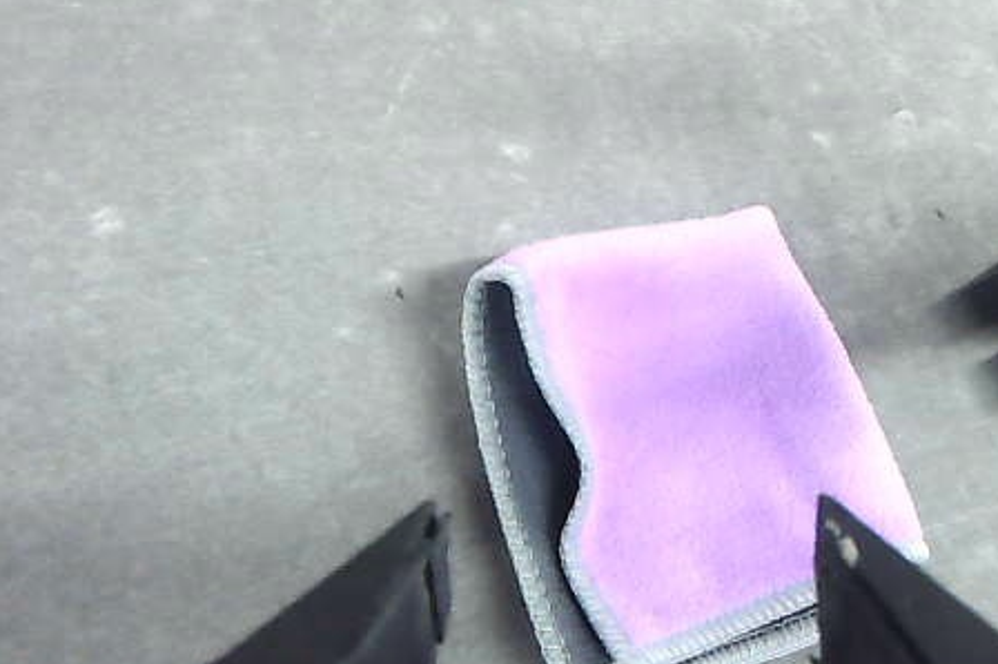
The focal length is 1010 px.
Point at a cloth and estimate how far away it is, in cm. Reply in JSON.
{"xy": [671, 404], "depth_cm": 30.0}
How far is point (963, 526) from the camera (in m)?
0.333
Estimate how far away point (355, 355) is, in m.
0.289
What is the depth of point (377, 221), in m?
0.313
